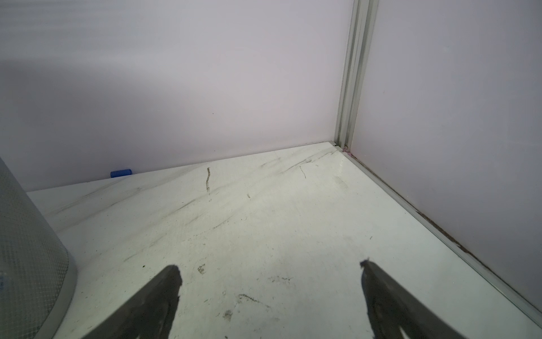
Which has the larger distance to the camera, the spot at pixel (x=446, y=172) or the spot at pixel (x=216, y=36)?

The spot at pixel (x=216, y=36).

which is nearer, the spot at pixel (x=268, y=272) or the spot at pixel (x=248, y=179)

The spot at pixel (x=268, y=272).

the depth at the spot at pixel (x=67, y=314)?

7.1 in.

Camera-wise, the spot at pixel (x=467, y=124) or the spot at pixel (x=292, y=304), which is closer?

The spot at pixel (x=292, y=304).

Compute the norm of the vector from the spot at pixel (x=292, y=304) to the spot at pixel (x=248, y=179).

7.7 in.

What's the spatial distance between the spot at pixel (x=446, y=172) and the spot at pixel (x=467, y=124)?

2.7 in.

